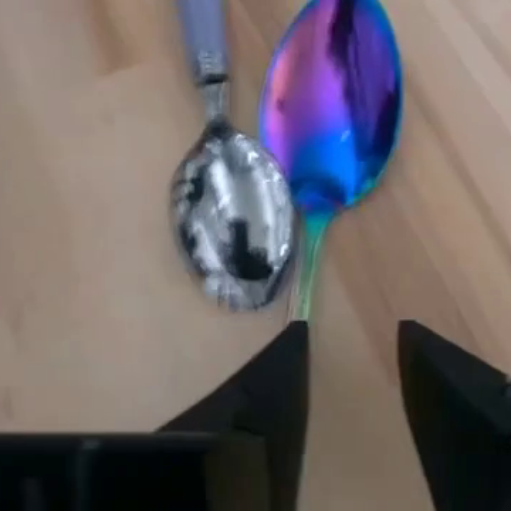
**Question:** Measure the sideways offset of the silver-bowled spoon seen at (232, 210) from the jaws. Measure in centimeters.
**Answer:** left 3.5 cm

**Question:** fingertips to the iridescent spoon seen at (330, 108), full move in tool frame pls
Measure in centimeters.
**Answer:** left 0.7 cm, up 5.0 cm, forward 4.6 cm

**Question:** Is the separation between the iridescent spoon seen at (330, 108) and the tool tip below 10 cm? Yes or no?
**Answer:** yes

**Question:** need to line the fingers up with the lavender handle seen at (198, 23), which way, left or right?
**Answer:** left

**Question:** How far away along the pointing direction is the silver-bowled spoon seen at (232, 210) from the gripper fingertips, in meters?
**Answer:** approximately 0.031 m

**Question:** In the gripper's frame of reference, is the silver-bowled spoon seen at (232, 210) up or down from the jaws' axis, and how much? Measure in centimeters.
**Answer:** up 2.3 cm

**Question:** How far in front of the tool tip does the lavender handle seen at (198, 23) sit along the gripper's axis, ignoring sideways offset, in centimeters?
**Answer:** approximately 7.4 cm

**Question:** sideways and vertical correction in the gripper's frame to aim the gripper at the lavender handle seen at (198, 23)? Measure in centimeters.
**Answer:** left 5.0 cm, up 7.6 cm

